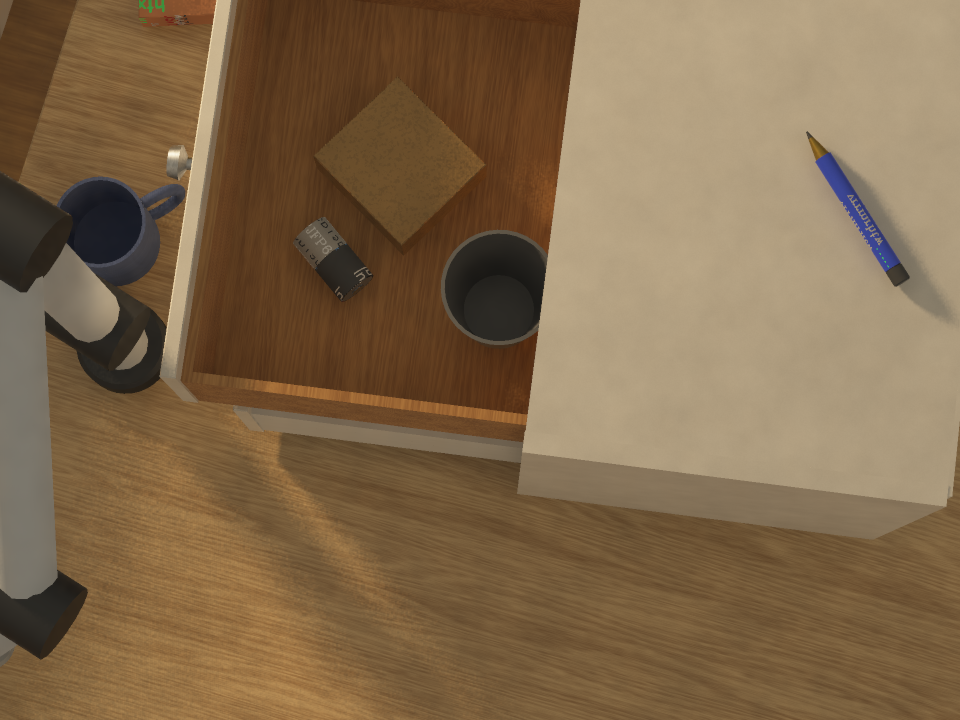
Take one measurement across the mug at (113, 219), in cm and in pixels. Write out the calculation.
Physical size ≈ 9.2 cm
Edges: (62, 196), (159, 240)
Size in pixels = sqrt((159 - 62)^2 + (240 - 196)^2) = 107 px
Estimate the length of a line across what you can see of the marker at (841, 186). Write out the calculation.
Physical size ≈ 13.1 cm
Edges: (807, 132), (902, 282)
Size in pixels = sqrt((902 - 807)^2 + (282 - 132)^2) = 178 px
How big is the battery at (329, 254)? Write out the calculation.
Physical size ≈ 6.5 cm
Edges: (306, 227), (358, 290)
Size in pixels = sqrt((358 - 306)^2 + (290 - 227)^2) = 82 px
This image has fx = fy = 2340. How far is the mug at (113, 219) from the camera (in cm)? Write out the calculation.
Depth = focal length * physical size / size in pixels = 2340 * 9.2 / 107 = 201.2 cm
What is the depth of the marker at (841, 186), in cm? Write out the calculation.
Depth = focal length * physical size / size in pixels = 2340 * 13.1 / 178 = 172.2 cm
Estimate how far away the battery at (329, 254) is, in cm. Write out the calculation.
Depth = focal length * physical size / size in pixels = 2340 * 6.5 / 82 = 185.5 cm
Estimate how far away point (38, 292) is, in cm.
154.0
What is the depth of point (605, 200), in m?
1.72
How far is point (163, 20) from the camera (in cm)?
206.3
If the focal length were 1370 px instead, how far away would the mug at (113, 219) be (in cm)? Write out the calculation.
Depth = focal length * physical size / size in pixels = 1370 * 9.2 / 107 = 117.8 cm
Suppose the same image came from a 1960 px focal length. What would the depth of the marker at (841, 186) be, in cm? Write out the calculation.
Depth = focal length * physical size / size in pixels = 1960 * 13.1 / 178 = 144.2 cm
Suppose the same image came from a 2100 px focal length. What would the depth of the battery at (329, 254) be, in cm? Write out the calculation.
Depth = focal length * physical size / size in pixels = 2100 * 6.5 / 82 = 166.5 cm
